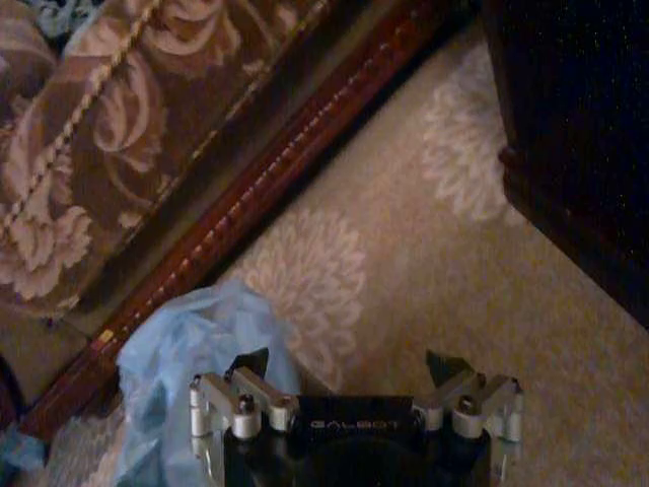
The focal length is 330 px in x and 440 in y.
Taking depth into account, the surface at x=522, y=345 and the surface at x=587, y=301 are 82 millimetres apart.
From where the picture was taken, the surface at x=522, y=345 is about 414 millimetres away.
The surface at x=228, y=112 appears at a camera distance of 575 millimetres.
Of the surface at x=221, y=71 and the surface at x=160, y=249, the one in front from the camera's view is the surface at x=221, y=71.
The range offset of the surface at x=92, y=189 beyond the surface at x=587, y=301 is 175 millimetres.
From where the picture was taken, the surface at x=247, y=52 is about 543 millimetres away.
